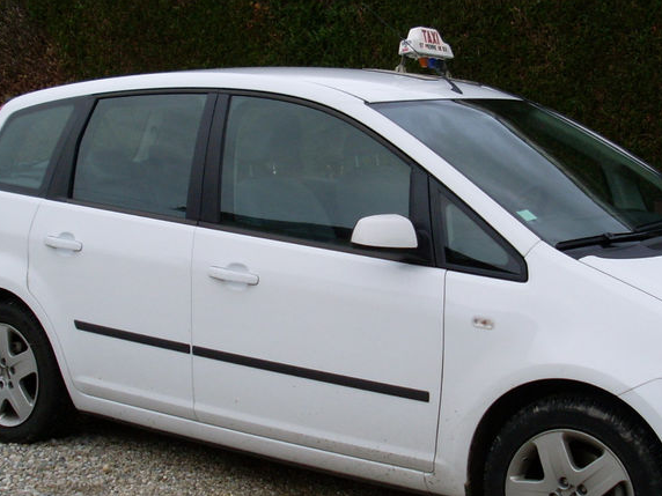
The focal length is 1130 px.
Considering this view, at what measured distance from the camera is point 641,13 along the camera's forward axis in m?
6.71

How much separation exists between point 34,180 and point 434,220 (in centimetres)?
214

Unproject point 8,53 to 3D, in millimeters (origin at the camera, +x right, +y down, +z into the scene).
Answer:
(-2581, -1563, 9197)

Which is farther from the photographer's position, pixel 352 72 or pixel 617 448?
pixel 352 72

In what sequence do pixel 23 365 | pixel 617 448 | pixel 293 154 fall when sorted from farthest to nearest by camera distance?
1. pixel 23 365
2. pixel 293 154
3. pixel 617 448

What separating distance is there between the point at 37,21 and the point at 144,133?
181 inches

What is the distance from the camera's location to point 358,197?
416 cm

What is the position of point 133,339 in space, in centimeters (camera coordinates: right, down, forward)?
(-80, 37, 467)

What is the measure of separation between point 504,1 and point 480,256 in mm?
3749

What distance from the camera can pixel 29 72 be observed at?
9.13 metres

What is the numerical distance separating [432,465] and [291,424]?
23.8 inches

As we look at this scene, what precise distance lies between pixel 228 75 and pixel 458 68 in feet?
9.59

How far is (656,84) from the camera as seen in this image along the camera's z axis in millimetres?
6714

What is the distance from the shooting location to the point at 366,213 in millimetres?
4115

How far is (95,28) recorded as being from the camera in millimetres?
8827

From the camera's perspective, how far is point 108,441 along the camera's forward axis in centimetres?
535

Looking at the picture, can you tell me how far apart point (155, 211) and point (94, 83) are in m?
0.86

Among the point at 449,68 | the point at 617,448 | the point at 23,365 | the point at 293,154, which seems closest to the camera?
the point at 617,448

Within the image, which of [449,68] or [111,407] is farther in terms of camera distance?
[449,68]

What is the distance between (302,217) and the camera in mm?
4267

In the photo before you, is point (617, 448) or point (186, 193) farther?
point (186, 193)

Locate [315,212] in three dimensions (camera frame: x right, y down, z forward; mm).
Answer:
(-58, -135, 4240)

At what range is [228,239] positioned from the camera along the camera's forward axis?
4388mm
